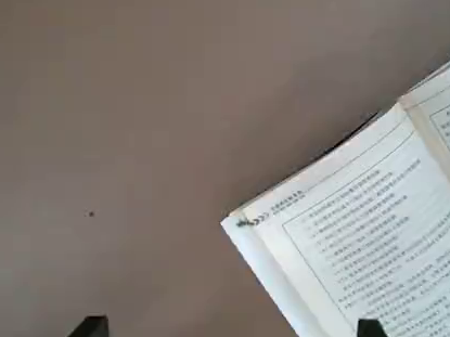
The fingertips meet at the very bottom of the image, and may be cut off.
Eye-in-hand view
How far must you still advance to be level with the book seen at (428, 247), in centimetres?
approximately 14.5 centimetres
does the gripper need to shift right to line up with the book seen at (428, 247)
yes
